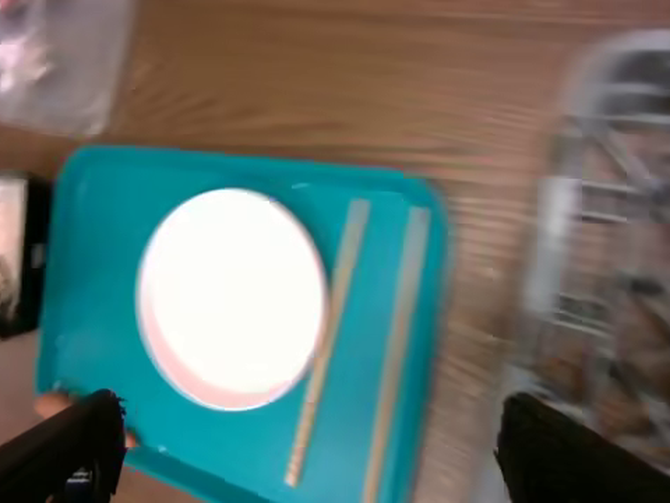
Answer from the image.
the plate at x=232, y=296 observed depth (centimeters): 40.1
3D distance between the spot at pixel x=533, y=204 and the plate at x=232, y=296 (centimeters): 25.3
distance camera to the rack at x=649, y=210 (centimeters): 28.6
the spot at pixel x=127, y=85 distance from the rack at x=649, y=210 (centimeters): 46.8
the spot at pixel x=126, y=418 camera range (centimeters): 44.6
